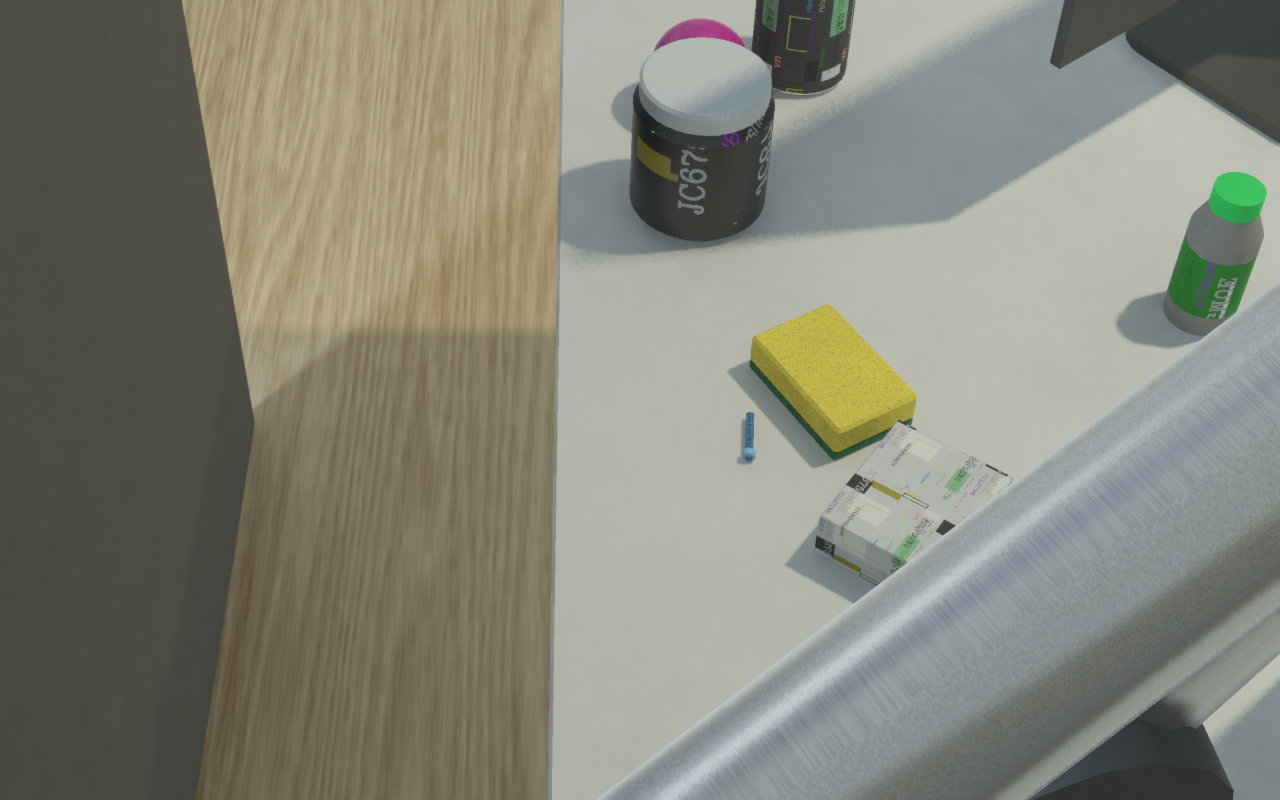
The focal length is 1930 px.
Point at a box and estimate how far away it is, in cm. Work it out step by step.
Pixel: (903, 503)
Opposite edges: (855, 574), (956, 449)
Size in pixels = √((956 − 855)² + (574 − 449)²) = 161 px
True size ≈ 9.2 cm
Distance from the camera = focal length × true size ÷ size in pixels = 1930 × 9.2 ÷ 161 = 110.3 cm
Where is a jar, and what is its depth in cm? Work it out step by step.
Pixel: (701, 139)
Opposite edges: (694, 240), (708, 38)
Size in pixels = √((708 − 694)² + (240 − 38)²) = 202 px
True size ≈ 12.4 cm
Distance from the camera = focal length × true size ÷ size in pixels = 1930 × 12.4 ÷ 202 = 118.5 cm
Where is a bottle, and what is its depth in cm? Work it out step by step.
Pixel: (1217, 255)
Opposite edges: (1192, 333), (1245, 173)
Size in pixels = √((1245 − 1192)² + (333 − 173)²) = 169 px
True size ≈ 10.4 cm
Distance from the camera = focal length × true size ÷ size in pixels = 1930 × 10.4 ÷ 169 = 118.8 cm
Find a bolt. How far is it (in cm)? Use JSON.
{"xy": [749, 439], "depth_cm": 109.3}
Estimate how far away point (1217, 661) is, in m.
0.69
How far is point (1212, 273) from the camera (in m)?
1.13
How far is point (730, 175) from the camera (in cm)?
116.8
